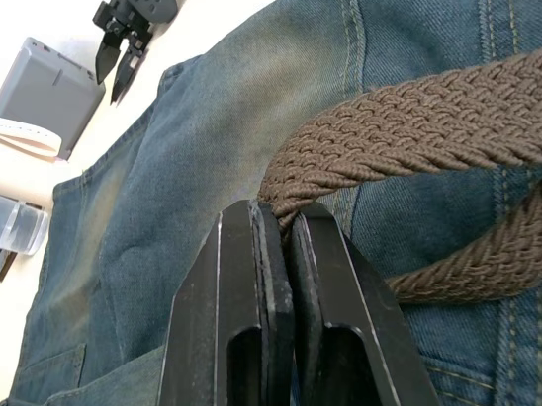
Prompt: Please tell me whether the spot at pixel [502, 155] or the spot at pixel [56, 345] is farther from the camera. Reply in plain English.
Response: The spot at pixel [56, 345] is the more distant one.

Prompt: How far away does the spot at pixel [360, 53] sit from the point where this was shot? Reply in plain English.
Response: 165 millimetres or so.

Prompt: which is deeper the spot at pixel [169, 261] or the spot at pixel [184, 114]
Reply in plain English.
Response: Farther: the spot at pixel [184, 114]

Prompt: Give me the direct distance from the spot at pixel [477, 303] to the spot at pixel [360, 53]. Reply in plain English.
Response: Somewhere around 114 millimetres.

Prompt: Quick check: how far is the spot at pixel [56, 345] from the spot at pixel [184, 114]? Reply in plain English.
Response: That's roughly 229 millimetres.

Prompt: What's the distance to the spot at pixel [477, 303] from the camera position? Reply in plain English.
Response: Roughly 90 millimetres.

